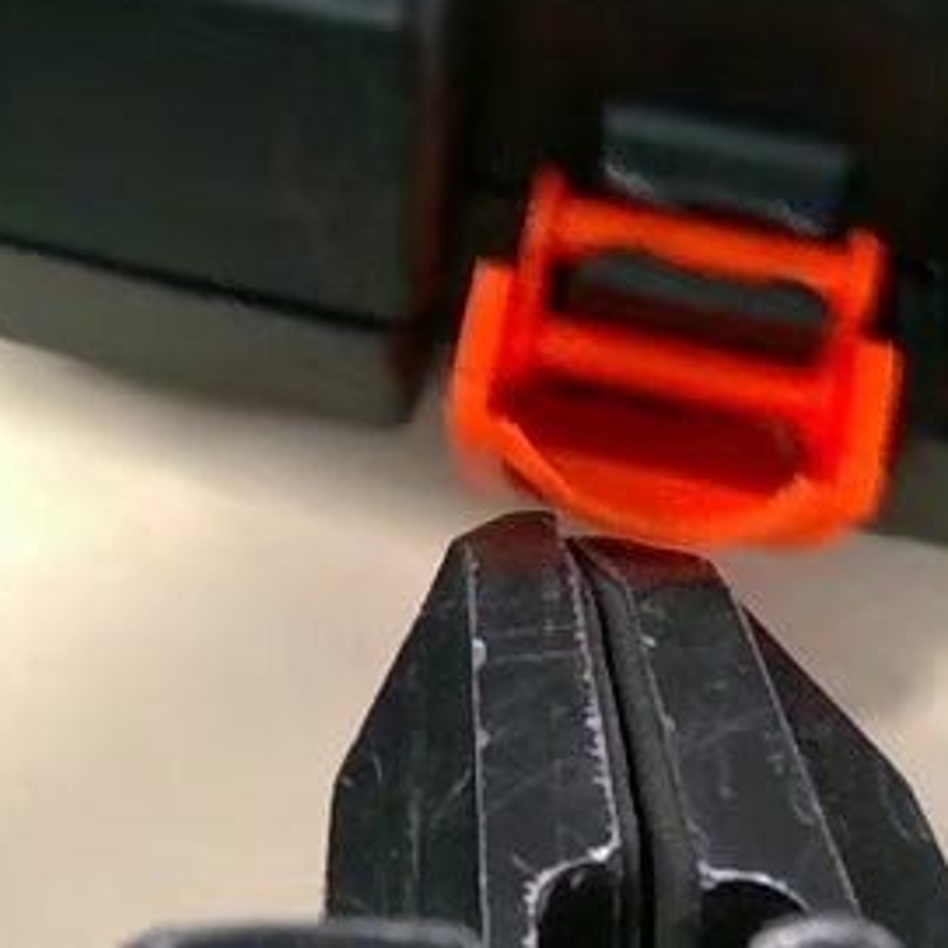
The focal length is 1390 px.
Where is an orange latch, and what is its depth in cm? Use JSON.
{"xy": [778, 474], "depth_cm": 8.5}
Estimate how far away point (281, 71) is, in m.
0.07
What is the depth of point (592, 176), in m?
0.08
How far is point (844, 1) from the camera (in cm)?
7.4
